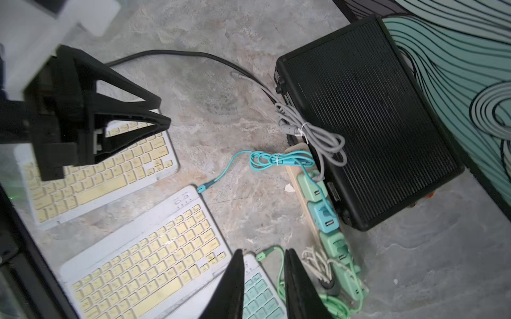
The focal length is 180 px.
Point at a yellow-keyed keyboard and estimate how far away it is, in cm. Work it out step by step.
Position in the image: (149, 269)
Edge pixels: (131, 241), (166, 299)
Apparent size = √((166 - 131)² + (299 - 241)²) = 68 px
True size ≈ 10.8 cm
Distance = focal length · true size / apparent size = 180 · 10.8 / 68 = 28.6 cm
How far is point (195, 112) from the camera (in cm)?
34.3
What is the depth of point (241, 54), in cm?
36.3
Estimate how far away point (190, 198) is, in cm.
31.9
